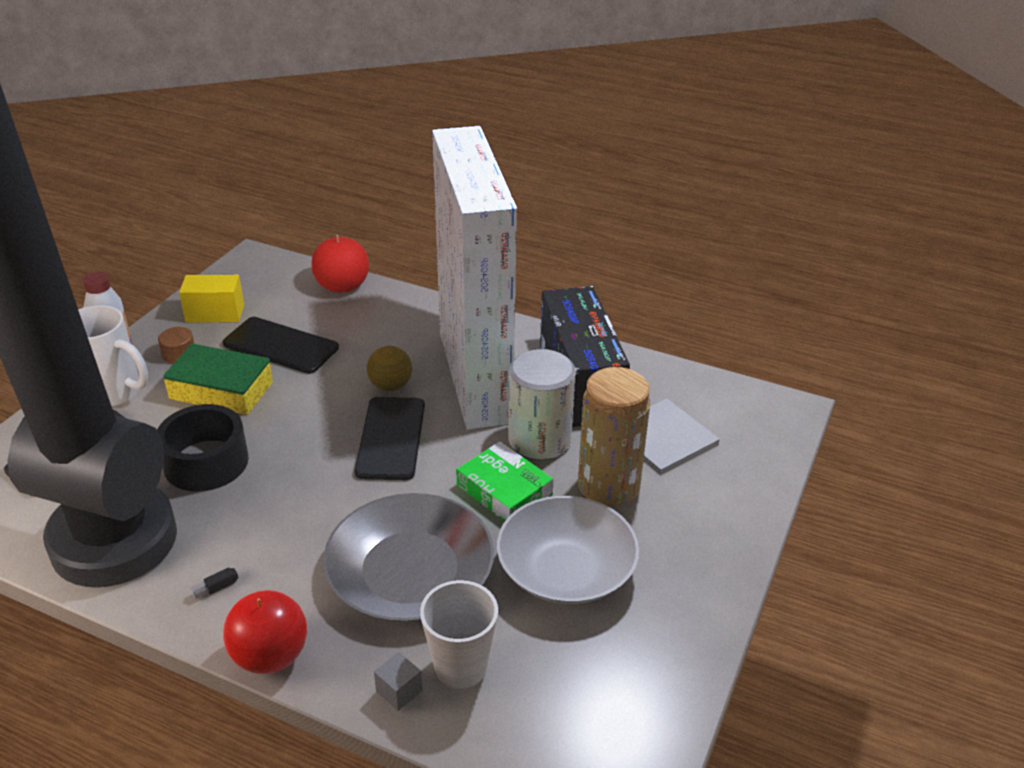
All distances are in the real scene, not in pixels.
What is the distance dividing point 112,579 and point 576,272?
1.78 metres

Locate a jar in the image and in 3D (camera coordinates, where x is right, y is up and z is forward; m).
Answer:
[613, 435], at (0.105, -0.053, 1.079)

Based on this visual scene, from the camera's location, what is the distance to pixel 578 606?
103.9cm

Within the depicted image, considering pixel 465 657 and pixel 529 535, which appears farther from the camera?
pixel 529 535

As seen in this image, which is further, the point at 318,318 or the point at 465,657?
the point at 318,318

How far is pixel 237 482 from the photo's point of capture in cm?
117.3

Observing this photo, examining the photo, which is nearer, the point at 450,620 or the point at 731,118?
the point at 450,620

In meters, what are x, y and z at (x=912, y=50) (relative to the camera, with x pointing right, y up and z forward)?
(1.503, 1.251, 3.917)

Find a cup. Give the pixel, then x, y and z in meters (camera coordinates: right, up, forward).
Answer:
(459, 621), at (-0.049, -0.223, 0.978)

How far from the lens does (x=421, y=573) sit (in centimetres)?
106.5

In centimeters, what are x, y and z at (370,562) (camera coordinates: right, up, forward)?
(-14.6, -18.4, 107.6)

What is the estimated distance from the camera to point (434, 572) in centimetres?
106.6

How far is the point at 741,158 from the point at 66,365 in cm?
261.2

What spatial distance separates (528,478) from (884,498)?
114.1cm

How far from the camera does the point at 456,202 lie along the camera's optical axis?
3.603 ft

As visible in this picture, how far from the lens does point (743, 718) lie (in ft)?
5.39

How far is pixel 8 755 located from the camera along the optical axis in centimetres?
157.6

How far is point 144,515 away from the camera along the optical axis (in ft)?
3.55

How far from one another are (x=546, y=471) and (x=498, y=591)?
0.18 m
